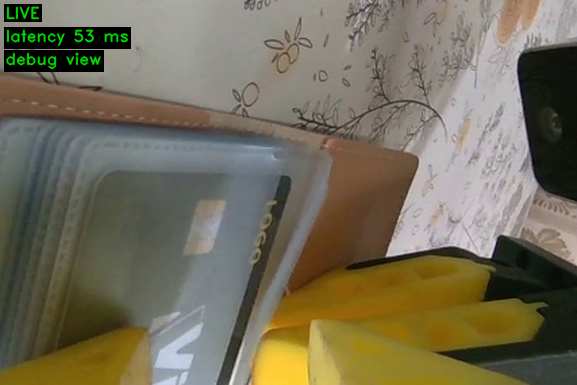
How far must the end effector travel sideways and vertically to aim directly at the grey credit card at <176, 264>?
1.0cm to the left and 1.1cm up
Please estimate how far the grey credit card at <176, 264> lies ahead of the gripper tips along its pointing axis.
1.0cm
